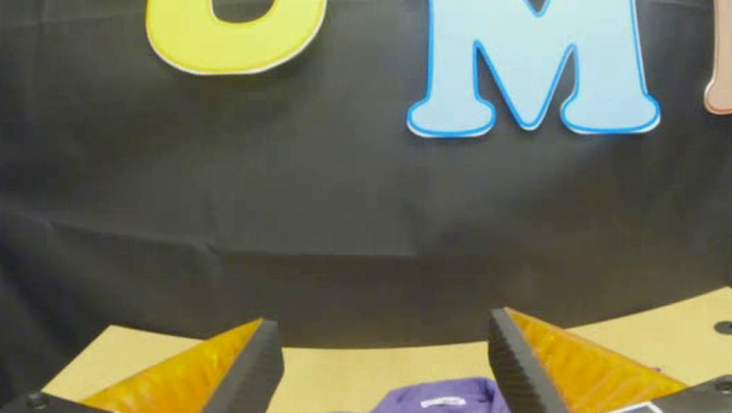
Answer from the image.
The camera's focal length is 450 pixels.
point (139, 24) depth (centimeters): 59.4
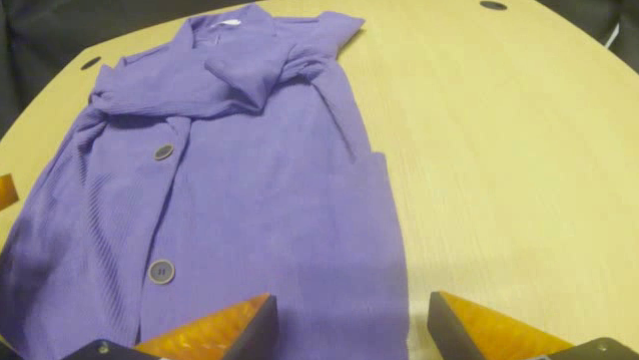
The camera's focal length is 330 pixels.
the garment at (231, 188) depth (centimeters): 23.9
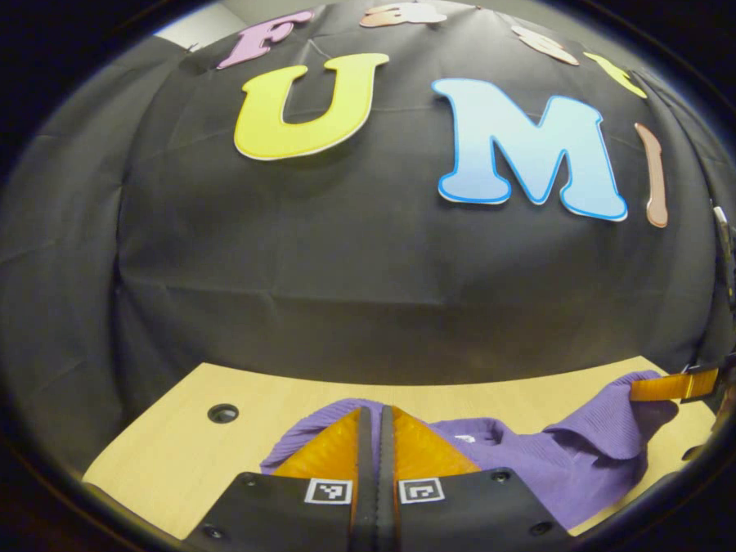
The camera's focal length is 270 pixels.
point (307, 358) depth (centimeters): 50.5
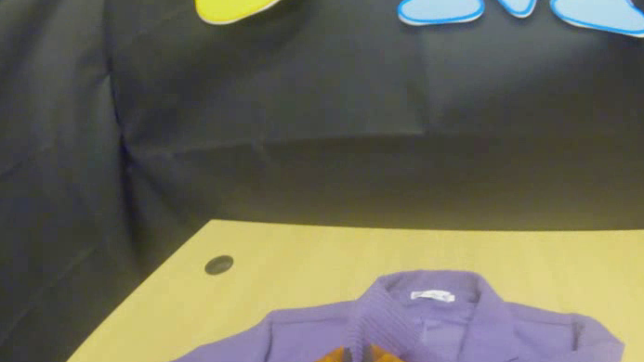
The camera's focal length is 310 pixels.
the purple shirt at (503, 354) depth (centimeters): 20.8
